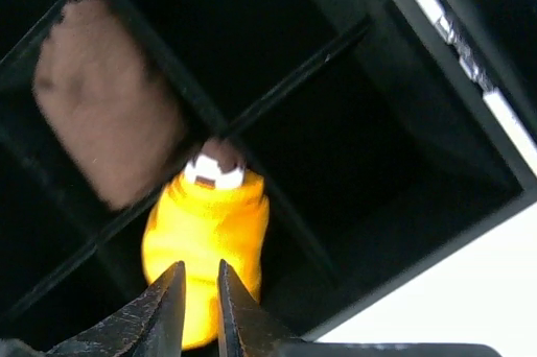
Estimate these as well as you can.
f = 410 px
**Question:** For the brown fabric roll @ [110, 108], what's the left/right correction for the gripper? No need to be exact. Reply in plain English.
**Answer:** Centering the tool tip on the brown fabric roll @ [110, 108] calls for a sideways translation of 4 centimetres to the left.

**Question:** How far is the brown fabric roll @ [110, 108] from me, looking through this camera? No need to be exact. Reply in plain English.
**Answer:** The z-distance from the camera to the brown fabric roll @ [110, 108] is 18 centimetres.

**Question:** Find: distance between gripper tips and the mustard sock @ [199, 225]. No need to be exact. Reply in plain English.
**Answer:** The mustard sock is located 3 centimetres from the end effector's fingertips.

